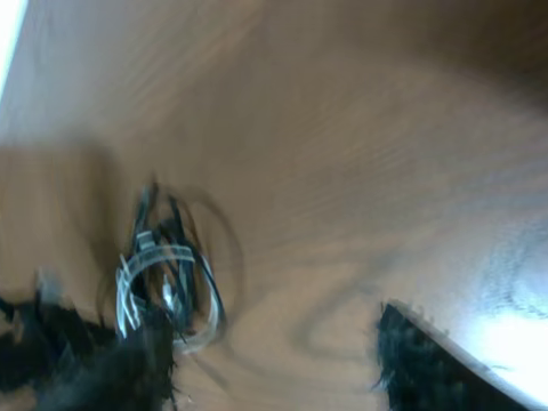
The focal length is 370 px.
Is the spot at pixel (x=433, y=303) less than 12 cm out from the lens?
Nope.
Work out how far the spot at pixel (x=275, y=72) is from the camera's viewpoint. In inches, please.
9.7
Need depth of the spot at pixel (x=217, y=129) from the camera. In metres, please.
0.293
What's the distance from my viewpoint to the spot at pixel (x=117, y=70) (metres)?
0.389
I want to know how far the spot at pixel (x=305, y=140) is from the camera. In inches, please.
9.4
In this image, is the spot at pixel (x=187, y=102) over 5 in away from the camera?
Yep.
